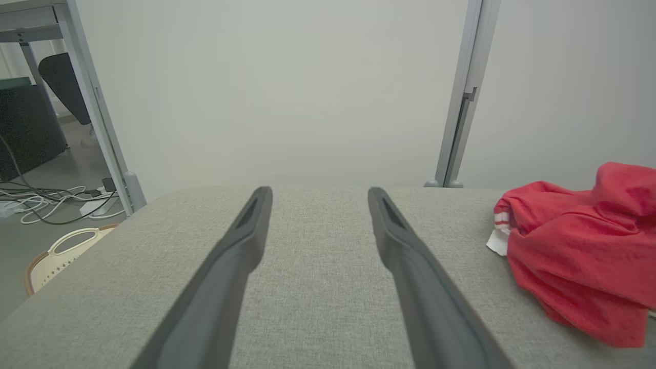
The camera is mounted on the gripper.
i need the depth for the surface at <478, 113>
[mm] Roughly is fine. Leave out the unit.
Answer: 644
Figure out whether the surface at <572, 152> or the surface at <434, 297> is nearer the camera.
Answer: surface at <434, 297>
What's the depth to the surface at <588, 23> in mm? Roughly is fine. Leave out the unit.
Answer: 537
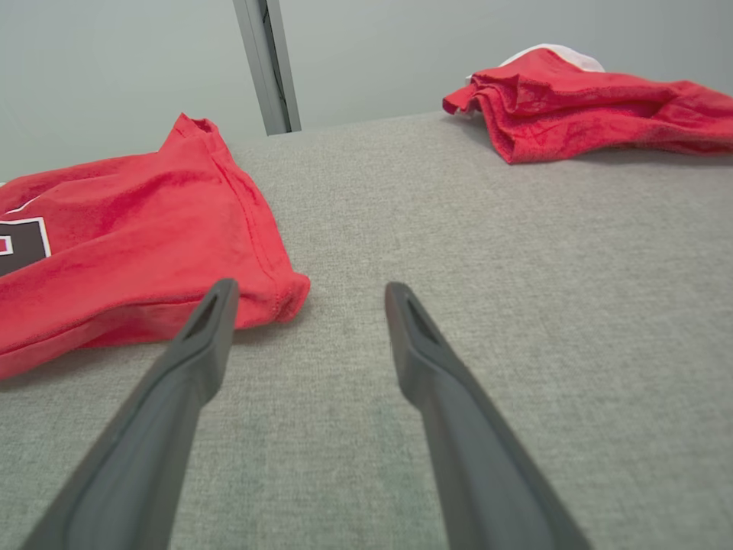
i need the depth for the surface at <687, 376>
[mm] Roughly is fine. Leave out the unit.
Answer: 142
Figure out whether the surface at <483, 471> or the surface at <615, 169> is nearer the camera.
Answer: surface at <483, 471>
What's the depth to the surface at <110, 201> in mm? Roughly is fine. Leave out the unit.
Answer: 210
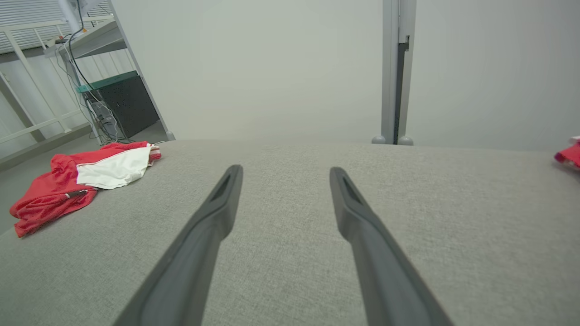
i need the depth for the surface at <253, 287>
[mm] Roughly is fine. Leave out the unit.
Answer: 185
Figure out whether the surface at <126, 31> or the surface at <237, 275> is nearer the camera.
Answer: surface at <237, 275>
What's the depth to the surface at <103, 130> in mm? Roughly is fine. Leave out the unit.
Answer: 1848
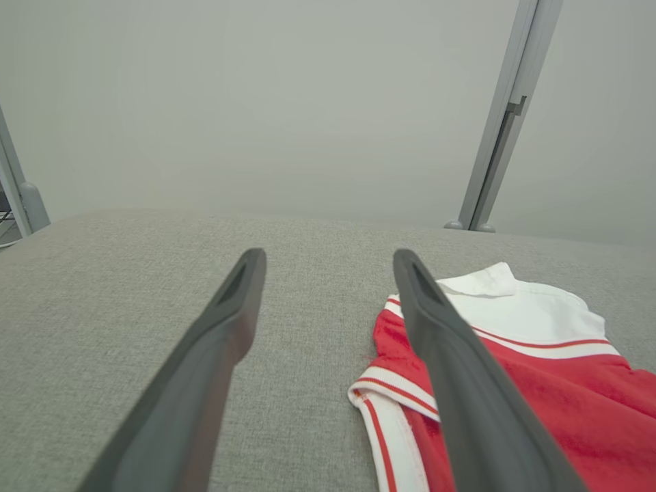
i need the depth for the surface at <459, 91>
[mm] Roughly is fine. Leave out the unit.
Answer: 578
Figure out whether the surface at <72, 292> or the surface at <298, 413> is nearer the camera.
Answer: surface at <298, 413>
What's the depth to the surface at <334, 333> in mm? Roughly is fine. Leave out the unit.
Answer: 244
